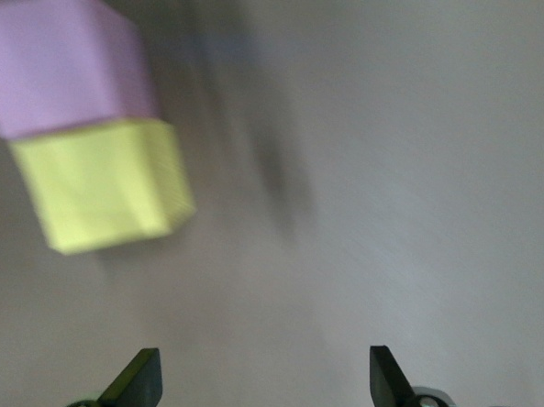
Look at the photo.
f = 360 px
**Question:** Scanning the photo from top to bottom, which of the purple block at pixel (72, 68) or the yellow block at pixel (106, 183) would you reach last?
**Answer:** the yellow block

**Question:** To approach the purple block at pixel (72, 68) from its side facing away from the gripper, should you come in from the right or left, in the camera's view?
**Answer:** left

